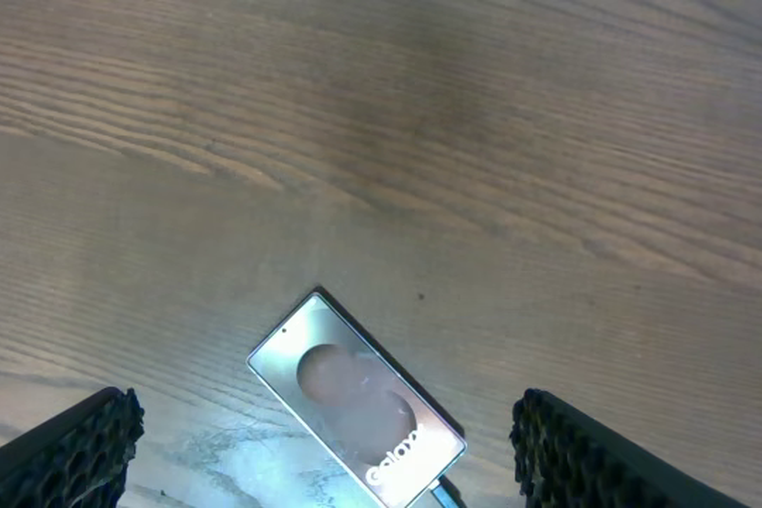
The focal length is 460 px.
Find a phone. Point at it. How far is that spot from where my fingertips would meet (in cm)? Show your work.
Where the fingertips would meet: at (323, 416), depth ≈ 9.5 cm
Phone: at (319, 361), depth ≈ 35.0 cm
Forward = object depth − fingertip depth = 35.0 − 9.5 = 25.5 cm
Right of the fingertips ≈ -0.6 cm
Down from the fingertips ≈ 4.8 cm
Total distance = √(forward² + right² + down²) = √(25.5² + (-0.6)² + 4.8²) = 26.0 cm
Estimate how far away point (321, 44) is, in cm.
38.0
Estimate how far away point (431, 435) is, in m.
0.34
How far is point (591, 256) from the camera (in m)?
0.36
